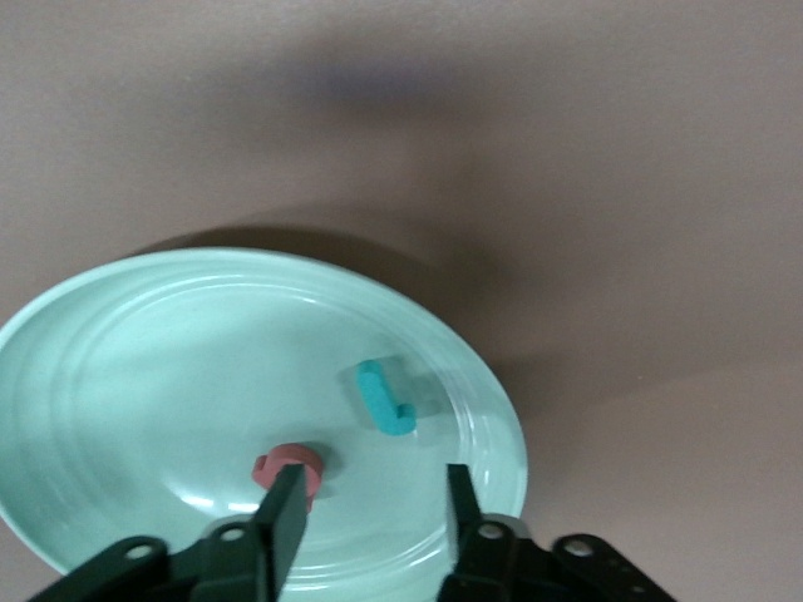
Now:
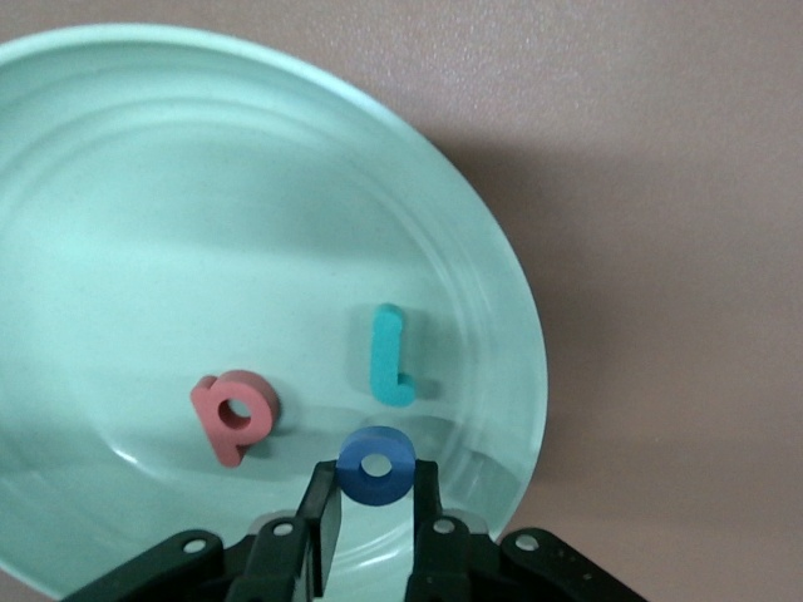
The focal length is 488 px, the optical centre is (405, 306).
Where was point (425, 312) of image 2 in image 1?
[396, 357]
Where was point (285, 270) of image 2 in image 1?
[275, 366]
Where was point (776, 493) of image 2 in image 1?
[774, 382]
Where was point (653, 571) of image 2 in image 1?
[689, 476]
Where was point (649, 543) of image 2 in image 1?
[675, 457]
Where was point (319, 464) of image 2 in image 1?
on the gripper
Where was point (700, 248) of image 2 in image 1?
[609, 217]
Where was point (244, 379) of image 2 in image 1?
[283, 452]
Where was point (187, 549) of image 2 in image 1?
on the gripper
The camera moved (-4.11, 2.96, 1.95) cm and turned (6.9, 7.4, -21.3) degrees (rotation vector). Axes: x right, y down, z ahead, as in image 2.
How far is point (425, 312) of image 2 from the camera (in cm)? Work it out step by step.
In image 1: (396, 357)
Lens distortion: small
Corrected for the turn = (396, 357) rotated by (-6.9, -7.4, 21.3) degrees = (303, 398)
Disparity in x = 303 - 425 = -122 px
Pixels from centre = 303 - 405 = -102 px
Depth = (focal length × move right - pixels from centre × move ahead) / disparity = (488 × (-4.11) - (-102) × 1.95) / (-122) = (-2005.68 - (-198.9)) / (-122) = -1806.78 / (-122) = 14.8 cm
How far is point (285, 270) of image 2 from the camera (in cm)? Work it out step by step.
In image 1: (275, 366)
Lens distortion: small
Corrected for the turn = (275, 366) rotated by (-6.9, -7.4, 21.3) degrees = (178, 362)
Disparity in x = 178 - 285 = -107 px
Pixels from centre = 178 - 405 = -227 px
Depth = (focal length × move right - pixels from centre × move ahead) / disparity = (488 × (-4.11) - (-227) × 1.95) / (-107) = (-2005.68 - (-442.65)) / (-107) = -1563.03 / (-107) = 14.6 cm
